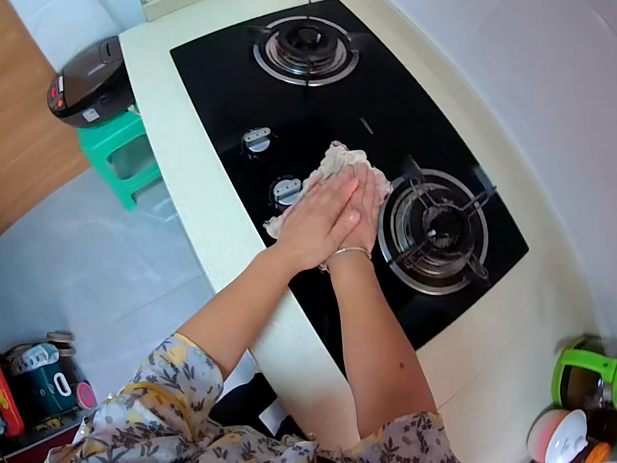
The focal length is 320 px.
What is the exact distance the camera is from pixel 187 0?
567 millimetres

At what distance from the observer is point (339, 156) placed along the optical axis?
1.585 ft

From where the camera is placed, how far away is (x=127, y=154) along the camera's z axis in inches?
51.50

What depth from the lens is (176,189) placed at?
476mm

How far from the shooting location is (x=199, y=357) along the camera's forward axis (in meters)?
0.291

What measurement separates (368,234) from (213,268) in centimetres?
23.2

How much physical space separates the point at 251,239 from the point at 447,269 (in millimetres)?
319

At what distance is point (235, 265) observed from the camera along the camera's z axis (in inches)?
17.80

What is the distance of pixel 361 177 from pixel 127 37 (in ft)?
2.070

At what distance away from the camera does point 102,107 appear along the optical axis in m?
0.872

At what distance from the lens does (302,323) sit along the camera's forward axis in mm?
441

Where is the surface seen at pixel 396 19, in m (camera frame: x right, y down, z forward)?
(0.198, -0.481, 0.581)

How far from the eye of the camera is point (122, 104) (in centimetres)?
87.9

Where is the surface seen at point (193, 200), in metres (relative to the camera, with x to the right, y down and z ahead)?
(-0.180, -0.047, 0.471)

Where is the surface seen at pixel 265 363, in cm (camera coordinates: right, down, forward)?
(-6.4, 19.3, 43.0)

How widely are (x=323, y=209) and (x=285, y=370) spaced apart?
0.237 metres
